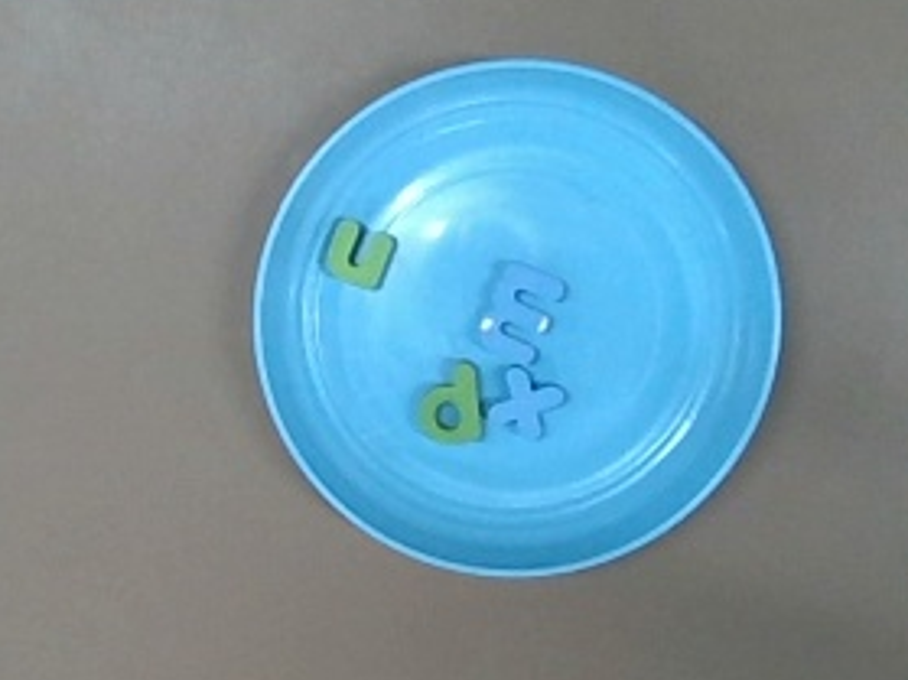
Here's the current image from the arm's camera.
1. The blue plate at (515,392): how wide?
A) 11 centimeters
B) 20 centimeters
B
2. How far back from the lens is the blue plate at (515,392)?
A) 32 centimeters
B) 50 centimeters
B
